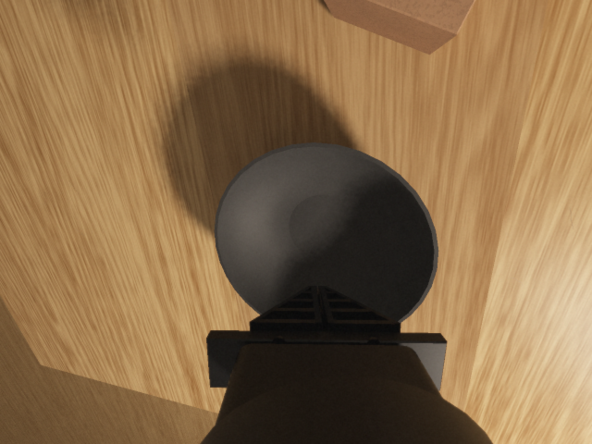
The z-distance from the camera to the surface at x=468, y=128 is 22.1 cm.
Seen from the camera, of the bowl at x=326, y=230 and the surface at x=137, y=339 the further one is the surface at x=137, y=339.
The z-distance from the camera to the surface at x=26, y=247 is 43.5 cm.
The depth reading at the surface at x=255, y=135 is 26.7 cm.
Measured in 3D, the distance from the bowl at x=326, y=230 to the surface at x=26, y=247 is 47.5 cm.
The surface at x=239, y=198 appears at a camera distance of 25.7 cm.
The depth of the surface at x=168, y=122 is 28.5 cm.
